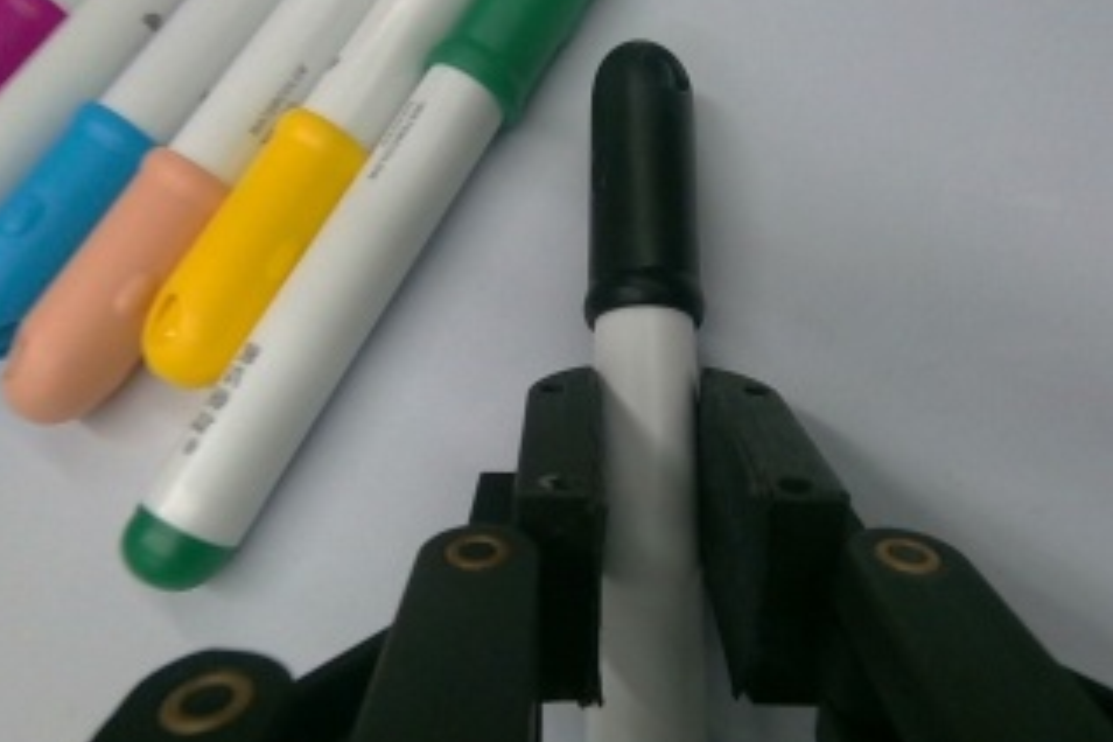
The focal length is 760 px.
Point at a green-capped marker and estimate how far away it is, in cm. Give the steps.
Location: (355, 271)
Endpoints: (320, 231), (400, 283)
Span in pixels = sqrt((400 - 320)^2 + (283 - 231)^2) = 95 px
Physical span: about 1.5 cm
Distance = focal length * physical span / span in pixels = 760 * 1.5 / 95 = 12.0 cm
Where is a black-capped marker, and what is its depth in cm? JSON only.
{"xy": [642, 180], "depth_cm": 9.6}
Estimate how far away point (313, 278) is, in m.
0.117
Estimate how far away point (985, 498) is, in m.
0.111
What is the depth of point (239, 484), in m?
0.111
